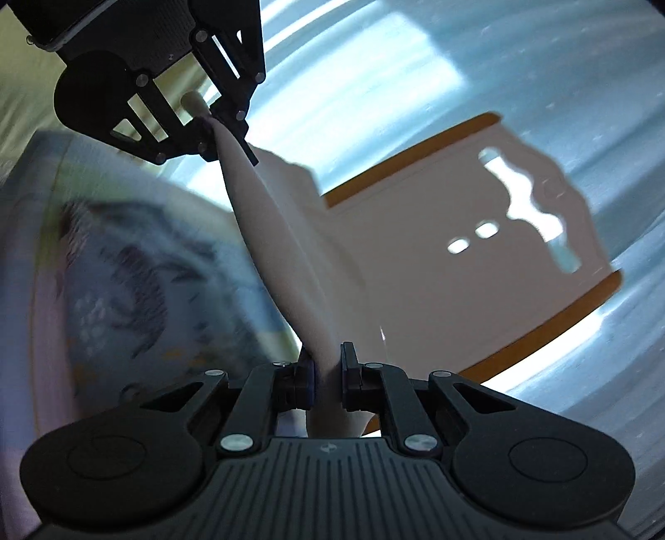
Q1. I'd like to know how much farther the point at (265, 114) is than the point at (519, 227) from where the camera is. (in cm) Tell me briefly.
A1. by 20.5cm

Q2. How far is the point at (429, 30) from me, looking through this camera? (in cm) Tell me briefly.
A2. Close to 54.1cm.

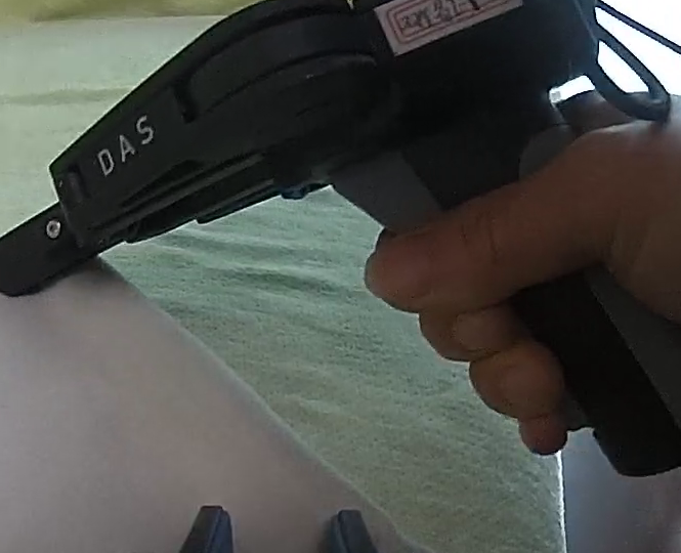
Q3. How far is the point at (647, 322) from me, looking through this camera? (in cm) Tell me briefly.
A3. Close to 16.4cm.

